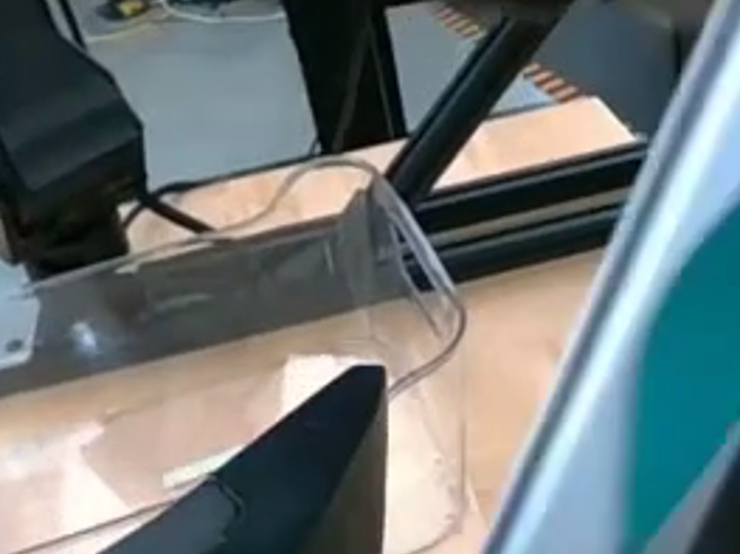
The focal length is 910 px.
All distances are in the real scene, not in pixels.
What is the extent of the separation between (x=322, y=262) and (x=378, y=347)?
0.205 feet

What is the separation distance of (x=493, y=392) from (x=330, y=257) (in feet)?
0.43

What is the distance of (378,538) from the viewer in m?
0.10

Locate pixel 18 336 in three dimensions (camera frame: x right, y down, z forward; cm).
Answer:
(-19.3, 3.2, 51.4)

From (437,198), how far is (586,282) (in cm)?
11.6

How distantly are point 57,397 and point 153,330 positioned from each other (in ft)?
0.21

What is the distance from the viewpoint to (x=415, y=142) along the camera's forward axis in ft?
1.60

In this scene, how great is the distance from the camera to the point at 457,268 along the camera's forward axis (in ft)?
1.76

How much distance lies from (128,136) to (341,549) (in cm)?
43.4

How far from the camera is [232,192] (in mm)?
603

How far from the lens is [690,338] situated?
0.05 meters

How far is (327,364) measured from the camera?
500 millimetres

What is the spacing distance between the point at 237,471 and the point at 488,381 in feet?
1.31

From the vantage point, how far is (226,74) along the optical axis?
288.3cm

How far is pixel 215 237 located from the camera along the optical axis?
0.53 m

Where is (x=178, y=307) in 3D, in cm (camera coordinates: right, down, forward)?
(-10.8, 1.7, 52.6)

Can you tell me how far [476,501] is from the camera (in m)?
0.40

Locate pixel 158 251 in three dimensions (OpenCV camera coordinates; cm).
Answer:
(-11.8, -1.4, 52.0)
